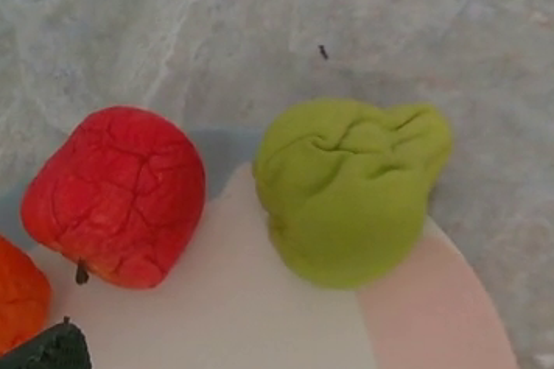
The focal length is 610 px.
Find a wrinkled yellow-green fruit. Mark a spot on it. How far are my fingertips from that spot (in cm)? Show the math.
Where the fingertips would meet: pixel (367, 354), depth ≈ 9.6 cm
Wrinkled yellow-green fruit: pixel (346, 168), depth ≈ 19.9 cm
Ahead = object depth − fingertip depth = 19.9 − 9.6 = 10.3 cm
Right of the fingertips ≈ -0.6 cm
Down from the fingertips ≈ -2.5 cm
Total distance = √(ahead² + right² + down²) = √(10.3² + (-0.6)² + (-2.5)²) = 10.6 cm
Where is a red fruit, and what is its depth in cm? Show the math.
Location: (117, 203)
Edge pixels: (78, 264), (165, 120)
Apparent size = √((165 − 78)² + (264 − 120)²) = 168 px
Actual size ≈ 5.8 cm
Depth = focal length × actual size / apparent size = 610 × 5.8 / 168 = 21.1 cm
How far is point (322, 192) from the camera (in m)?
0.198
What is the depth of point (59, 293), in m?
0.240
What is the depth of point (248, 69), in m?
0.295
